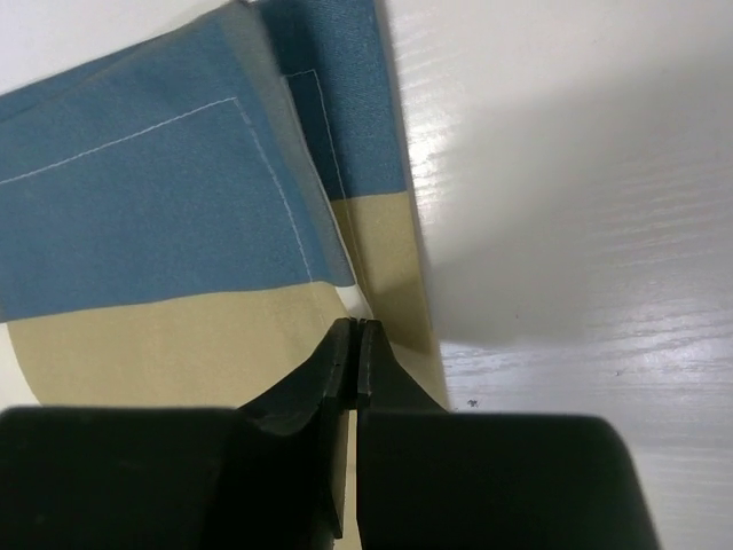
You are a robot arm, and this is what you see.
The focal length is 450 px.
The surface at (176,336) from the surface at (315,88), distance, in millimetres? approx. 115 millimetres
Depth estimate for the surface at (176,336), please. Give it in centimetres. approx. 18 centimetres
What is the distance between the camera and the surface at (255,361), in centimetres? approx. 17 centimetres
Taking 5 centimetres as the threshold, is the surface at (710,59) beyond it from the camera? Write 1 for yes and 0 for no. 1
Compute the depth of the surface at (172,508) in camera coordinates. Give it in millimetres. approx. 29 millimetres
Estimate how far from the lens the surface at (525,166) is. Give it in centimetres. approx. 12 centimetres
